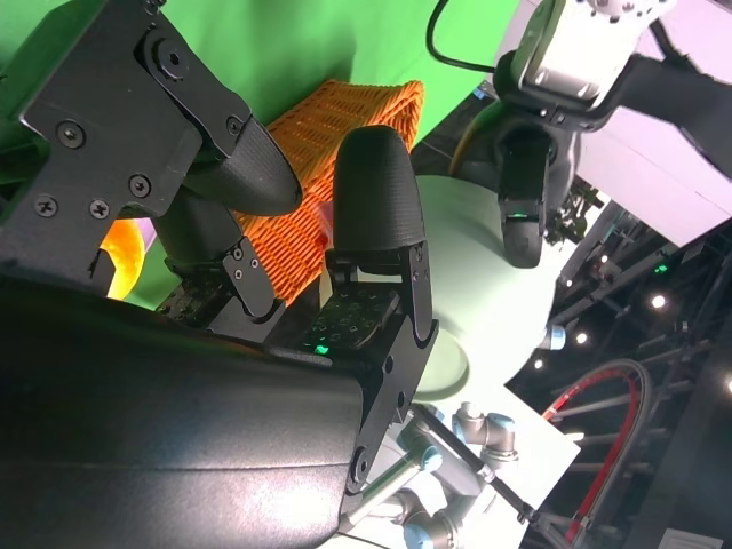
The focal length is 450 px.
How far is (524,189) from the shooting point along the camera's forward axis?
29.1 centimetres

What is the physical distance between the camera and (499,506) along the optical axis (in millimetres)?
1692

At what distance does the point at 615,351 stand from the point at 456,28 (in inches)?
218.36

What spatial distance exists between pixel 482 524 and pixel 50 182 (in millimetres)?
1927

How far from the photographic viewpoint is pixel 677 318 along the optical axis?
15.591 ft

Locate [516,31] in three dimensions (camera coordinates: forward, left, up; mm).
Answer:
(2332, -765, 1284)

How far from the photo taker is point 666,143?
2.20 meters

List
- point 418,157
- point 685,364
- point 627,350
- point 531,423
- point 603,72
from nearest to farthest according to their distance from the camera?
point 603,72
point 418,157
point 531,423
point 685,364
point 627,350

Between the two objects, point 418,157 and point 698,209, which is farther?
point 698,209

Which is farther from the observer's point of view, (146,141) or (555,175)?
(555,175)

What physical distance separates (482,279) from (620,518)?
4393mm

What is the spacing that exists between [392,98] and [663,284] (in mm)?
5846

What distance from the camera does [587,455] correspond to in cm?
472.5

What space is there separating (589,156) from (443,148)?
69.00 inches

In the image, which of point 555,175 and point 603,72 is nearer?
point 603,72

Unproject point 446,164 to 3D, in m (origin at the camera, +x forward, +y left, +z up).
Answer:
(1.140, -0.191, 0.281)

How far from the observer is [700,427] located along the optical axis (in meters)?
3.40

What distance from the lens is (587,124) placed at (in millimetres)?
289

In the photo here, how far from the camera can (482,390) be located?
0.37 metres

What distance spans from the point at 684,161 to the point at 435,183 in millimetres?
2447

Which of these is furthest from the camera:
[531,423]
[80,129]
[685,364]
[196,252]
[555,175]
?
[685,364]

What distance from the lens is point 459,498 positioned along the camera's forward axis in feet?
5.21

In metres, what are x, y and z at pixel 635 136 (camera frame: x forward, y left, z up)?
(2.278, -1.363, 0.709)
